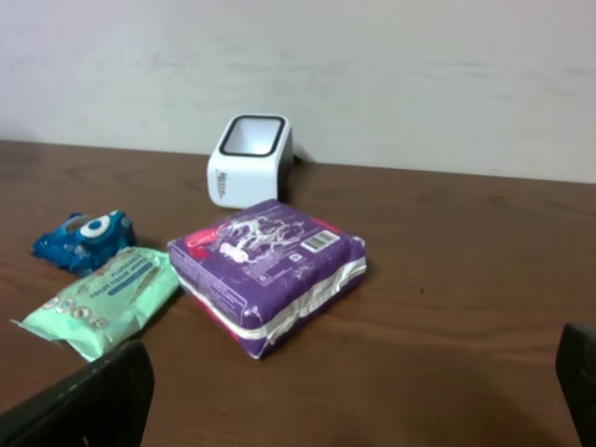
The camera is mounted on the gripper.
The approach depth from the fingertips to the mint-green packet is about 18 cm.
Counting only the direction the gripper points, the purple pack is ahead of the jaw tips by 19 cm.
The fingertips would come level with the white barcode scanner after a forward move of 38 cm.
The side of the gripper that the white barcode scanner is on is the left.
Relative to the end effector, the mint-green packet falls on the left.
